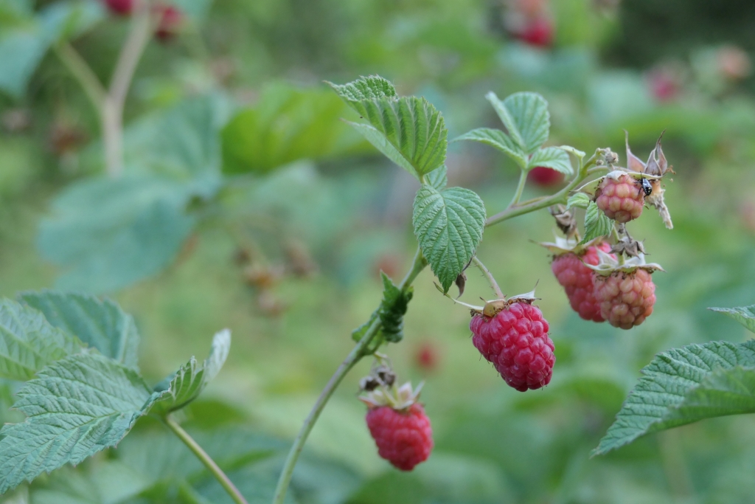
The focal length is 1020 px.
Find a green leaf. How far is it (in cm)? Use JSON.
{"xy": [116, 230], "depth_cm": 40.6}
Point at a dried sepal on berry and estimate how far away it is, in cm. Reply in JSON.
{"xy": [392, 396], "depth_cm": 25.3}
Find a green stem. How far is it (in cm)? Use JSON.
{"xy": [541, 200], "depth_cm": 22.6}
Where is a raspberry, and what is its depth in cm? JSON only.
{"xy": [516, 344], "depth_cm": 22.3}
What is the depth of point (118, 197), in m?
0.410
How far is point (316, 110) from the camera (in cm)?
39.1
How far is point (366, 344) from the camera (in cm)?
22.8
